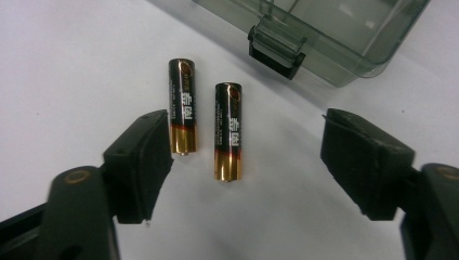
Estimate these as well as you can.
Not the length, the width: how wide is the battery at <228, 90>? About 13 mm
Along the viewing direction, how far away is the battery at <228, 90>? About 117 mm
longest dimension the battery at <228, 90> About 49 mm
